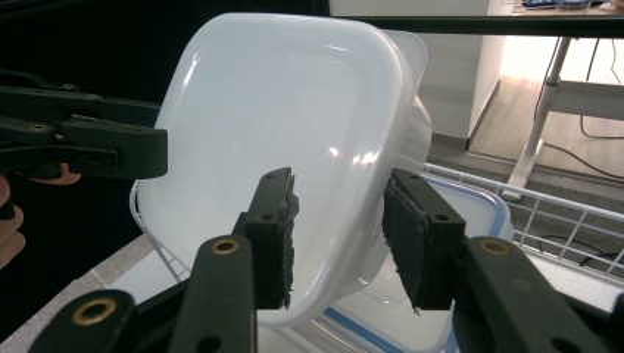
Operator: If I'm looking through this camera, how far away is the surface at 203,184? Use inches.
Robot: The surface at 203,184 sits about 6.8 in away.
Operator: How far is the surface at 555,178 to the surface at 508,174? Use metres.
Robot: Around 0.200 m, point to point.
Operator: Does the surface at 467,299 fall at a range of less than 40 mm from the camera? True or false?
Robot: False.
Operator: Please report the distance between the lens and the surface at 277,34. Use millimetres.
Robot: Looks like 155 mm.
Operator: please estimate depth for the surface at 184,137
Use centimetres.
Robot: It's about 17.6 cm away.
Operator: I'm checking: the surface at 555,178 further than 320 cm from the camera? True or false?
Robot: False.
